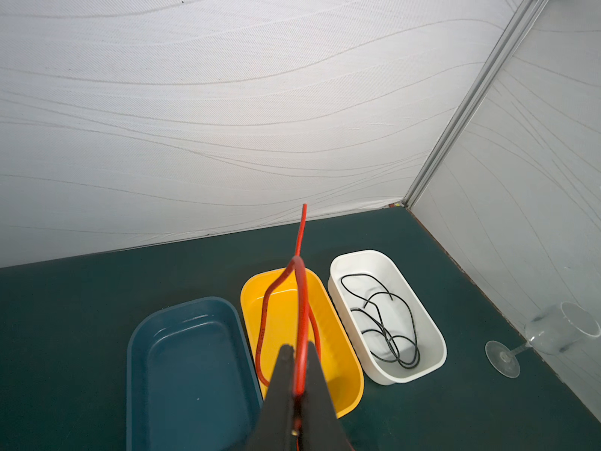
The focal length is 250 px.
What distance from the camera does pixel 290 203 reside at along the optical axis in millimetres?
677

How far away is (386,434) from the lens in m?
0.429

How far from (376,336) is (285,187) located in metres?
0.372

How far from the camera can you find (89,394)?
376 mm

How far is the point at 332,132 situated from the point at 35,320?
64.7 cm

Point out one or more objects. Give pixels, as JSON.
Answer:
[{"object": "red cable", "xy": [301, 312]}]

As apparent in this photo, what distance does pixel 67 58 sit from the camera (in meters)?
0.311

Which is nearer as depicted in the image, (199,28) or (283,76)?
(199,28)

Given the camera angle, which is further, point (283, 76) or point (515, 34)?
point (515, 34)

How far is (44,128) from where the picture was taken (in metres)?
0.353

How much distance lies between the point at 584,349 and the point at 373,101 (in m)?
0.670

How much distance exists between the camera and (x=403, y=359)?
513 millimetres

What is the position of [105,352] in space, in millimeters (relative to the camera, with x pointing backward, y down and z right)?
(-414, 196, -323)

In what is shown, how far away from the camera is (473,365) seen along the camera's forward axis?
0.541 metres

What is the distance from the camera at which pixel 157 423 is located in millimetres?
370

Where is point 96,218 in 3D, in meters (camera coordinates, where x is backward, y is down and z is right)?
(-0.483, -0.012, -0.400)

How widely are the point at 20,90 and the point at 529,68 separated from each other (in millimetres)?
931

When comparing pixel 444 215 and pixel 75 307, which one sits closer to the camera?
pixel 75 307
